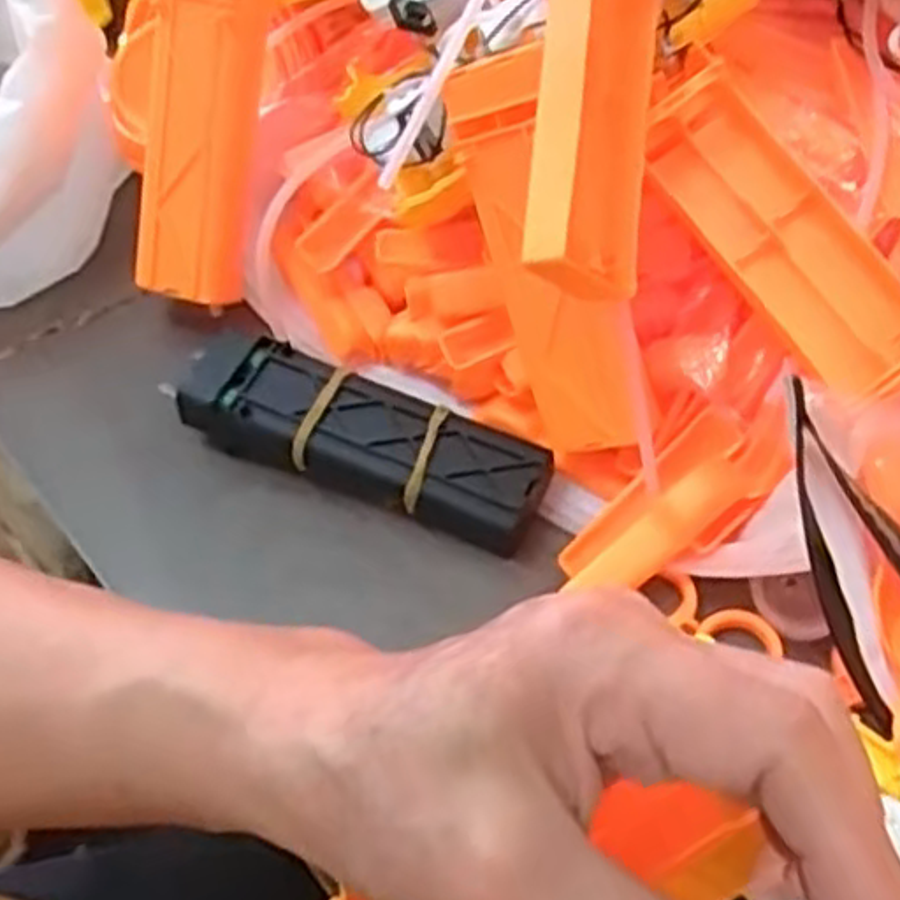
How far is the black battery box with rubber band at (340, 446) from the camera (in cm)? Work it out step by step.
Edge pixels: (188, 371), (538, 515)
Physical size ≈ 11.1 cm
Apparent size = √((538 - 188)² + (515 - 371)²) = 378 px
Focal length ≈ 1100 px
Depth = focal length × physical size / apparent size = 1100 × 11.1 / 378 = 32.3 cm
